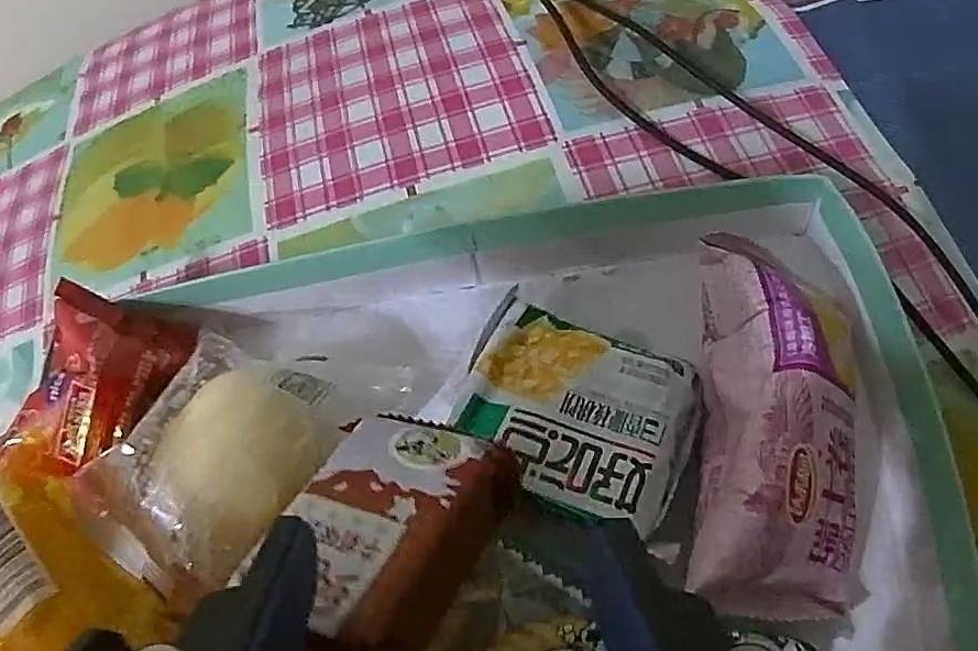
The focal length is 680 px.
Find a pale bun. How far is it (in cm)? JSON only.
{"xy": [233, 450], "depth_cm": 18.5}
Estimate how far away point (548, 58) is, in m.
0.273
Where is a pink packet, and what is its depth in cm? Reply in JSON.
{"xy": [787, 450], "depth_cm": 14.3}
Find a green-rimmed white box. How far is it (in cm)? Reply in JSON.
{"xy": [888, 304], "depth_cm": 17.1}
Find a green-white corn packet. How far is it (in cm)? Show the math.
Position in the image: (588, 414)
Edges: (473, 380), (686, 459)
Span in pixels = sqrt((686 - 473)**2 + (459 - 380)**2) = 227 px
Real span ~ 6.2 cm
Distance = focal length * real span / span in pixels = 680 * 6.2 / 227 = 18.6 cm
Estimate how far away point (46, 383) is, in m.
0.201
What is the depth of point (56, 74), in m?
0.374
